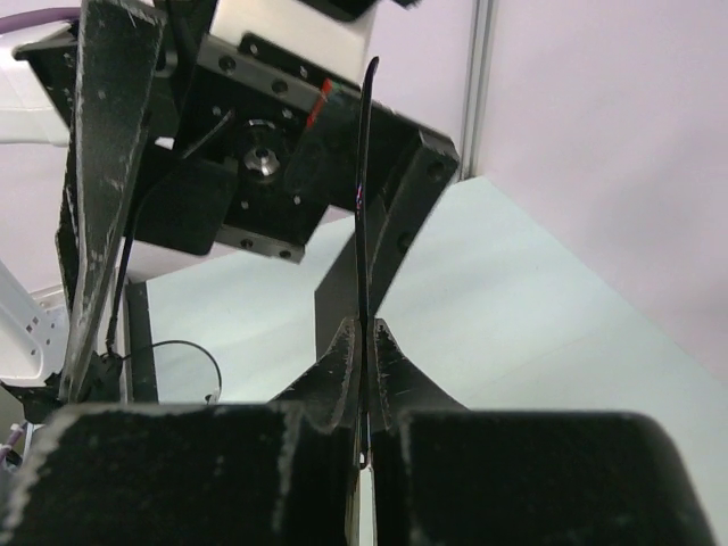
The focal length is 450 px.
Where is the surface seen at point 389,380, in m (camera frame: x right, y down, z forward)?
(0.004, 0.021, 0.091)

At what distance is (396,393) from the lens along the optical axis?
0.277 feet

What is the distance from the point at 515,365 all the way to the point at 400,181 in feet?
1.657

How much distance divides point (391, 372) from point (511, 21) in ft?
2.618

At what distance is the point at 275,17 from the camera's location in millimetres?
159

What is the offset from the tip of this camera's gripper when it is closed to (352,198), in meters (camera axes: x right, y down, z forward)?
(-0.006, -0.052, 0.051)

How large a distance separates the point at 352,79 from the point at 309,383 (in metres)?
0.131

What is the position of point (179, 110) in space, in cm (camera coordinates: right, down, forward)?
(-7.5, -6.5, 17.4)

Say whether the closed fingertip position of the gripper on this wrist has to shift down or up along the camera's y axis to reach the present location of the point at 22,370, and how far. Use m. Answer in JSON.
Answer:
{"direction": "down", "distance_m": 0.080}

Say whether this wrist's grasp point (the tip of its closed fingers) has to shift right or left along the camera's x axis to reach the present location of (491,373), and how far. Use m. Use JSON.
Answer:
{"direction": "right", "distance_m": 0.171}

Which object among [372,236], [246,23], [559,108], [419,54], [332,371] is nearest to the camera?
[332,371]

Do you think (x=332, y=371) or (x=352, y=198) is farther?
(x=352, y=198)

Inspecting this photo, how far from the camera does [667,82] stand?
515 mm

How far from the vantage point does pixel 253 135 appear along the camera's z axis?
18.7cm

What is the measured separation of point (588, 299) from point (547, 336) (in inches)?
4.16

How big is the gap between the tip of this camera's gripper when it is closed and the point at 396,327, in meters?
0.538

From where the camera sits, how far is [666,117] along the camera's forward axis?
530 millimetres

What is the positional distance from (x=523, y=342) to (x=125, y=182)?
60.0cm

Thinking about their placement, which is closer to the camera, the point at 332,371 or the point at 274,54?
the point at 332,371

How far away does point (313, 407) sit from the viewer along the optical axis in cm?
7.7

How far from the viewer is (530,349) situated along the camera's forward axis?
0.636 m

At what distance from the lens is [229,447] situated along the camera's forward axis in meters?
0.032

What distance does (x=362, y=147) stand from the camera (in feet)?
0.597

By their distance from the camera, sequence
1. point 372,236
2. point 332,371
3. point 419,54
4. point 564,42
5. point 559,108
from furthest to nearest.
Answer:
point 419,54 → point 559,108 → point 564,42 → point 372,236 → point 332,371

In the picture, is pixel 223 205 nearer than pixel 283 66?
No

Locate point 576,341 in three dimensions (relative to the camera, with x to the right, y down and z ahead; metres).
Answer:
(0.299, 0.095, 0.640)

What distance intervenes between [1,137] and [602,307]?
28.51 inches
